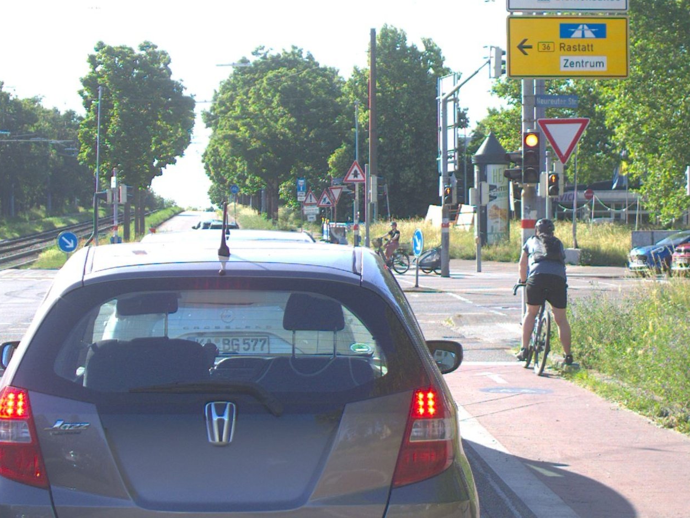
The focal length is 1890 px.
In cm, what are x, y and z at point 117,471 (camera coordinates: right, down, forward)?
(-69, 64, 571)

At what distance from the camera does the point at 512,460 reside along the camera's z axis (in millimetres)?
13241

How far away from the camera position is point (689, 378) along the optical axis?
16439 mm

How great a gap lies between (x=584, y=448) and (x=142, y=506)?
343 inches

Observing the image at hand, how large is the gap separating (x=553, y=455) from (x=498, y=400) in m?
4.08

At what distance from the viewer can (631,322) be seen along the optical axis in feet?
64.1

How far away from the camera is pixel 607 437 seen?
48.6 ft

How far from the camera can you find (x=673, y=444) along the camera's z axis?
47.1 feet

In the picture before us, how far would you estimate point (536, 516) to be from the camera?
10619 millimetres

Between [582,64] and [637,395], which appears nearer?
[637,395]

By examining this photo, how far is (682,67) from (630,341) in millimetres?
57616

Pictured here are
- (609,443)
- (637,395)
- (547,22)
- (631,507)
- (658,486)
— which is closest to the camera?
(631,507)

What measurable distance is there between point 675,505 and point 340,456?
18.9 ft

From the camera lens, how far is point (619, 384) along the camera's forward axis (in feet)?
62.5

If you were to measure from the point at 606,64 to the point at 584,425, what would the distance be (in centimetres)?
1528

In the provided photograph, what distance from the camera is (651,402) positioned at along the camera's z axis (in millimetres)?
16910

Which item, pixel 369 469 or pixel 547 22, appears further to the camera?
pixel 547 22

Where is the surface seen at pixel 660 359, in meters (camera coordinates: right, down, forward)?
(3.03, 0.96, 18.21)

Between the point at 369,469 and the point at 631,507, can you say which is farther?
the point at 631,507

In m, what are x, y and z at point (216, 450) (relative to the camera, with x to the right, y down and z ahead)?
(-0.39, 0.58, 5.73)

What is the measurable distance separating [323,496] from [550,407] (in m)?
11.8

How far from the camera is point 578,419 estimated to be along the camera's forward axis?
635 inches

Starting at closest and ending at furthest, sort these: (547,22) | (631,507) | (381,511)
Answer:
(381,511) < (631,507) < (547,22)
